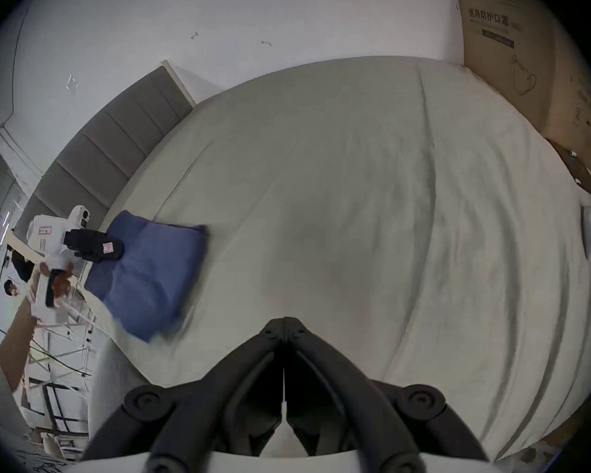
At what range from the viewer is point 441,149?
0.226 meters

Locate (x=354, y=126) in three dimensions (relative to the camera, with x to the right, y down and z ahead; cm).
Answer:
(10.6, -19.4, 30.6)

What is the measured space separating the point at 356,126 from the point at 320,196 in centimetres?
17.1

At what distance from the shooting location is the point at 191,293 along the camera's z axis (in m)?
0.230

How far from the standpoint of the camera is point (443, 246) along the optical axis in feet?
0.545

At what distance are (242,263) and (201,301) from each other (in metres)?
0.072

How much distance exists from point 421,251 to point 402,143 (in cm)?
18.1

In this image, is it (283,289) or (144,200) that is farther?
(144,200)

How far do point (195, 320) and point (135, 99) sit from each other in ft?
3.562

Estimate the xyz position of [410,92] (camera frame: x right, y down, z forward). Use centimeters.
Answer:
(27.6, -33.8, 33.5)

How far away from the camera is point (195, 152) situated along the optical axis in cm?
46.0

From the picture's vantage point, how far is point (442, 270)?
155 mm

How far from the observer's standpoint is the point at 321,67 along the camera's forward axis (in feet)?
1.954

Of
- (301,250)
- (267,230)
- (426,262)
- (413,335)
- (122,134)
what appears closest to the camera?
(413,335)

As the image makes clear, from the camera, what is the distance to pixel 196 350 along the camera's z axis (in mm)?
186

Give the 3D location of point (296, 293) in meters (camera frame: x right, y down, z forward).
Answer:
(0.001, 0.056, 0.191)

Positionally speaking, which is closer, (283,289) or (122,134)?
(283,289)

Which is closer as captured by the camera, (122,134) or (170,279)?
(170,279)

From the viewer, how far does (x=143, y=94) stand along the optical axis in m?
0.619

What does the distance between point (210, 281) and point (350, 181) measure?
220mm

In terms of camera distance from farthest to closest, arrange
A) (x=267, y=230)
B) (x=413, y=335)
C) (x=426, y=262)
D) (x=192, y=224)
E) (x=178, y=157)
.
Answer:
(x=178, y=157) → (x=192, y=224) → (x=267, y=230) → (x=426, y=262) → (x=413, y=335)

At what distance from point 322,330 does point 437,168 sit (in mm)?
246

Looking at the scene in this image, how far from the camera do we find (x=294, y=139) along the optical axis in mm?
331
